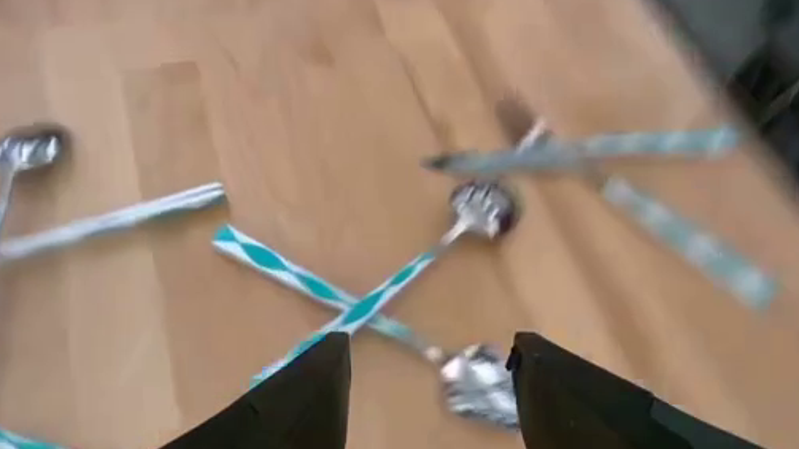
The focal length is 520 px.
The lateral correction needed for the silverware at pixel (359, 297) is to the left.
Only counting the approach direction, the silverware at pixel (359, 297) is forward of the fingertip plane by 0.168 m.
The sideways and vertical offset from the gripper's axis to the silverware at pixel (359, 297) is 0.029 m left and 0.060 m down.
